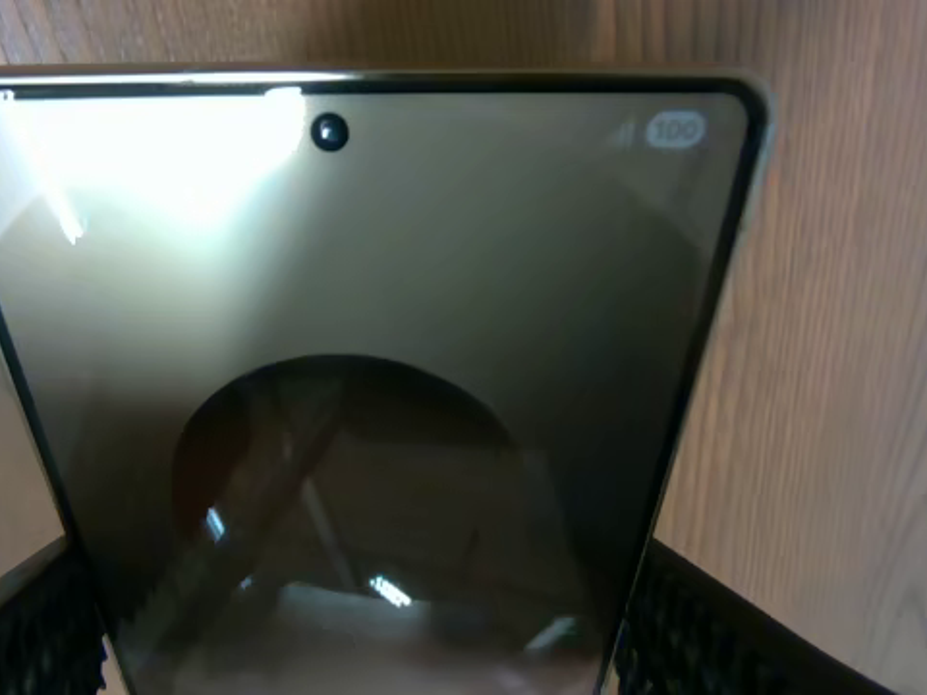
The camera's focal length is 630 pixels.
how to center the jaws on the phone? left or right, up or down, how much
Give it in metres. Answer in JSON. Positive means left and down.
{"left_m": 0.001, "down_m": -0.050}
